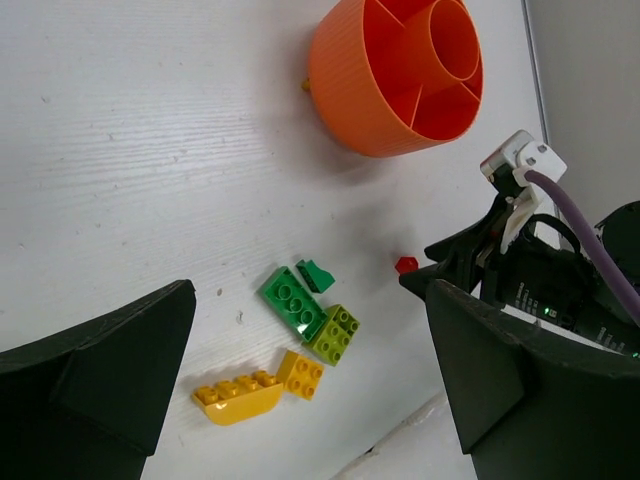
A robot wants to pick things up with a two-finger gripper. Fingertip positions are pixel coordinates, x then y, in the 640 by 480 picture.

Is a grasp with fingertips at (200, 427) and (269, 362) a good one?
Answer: Yes

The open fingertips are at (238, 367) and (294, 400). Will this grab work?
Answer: No

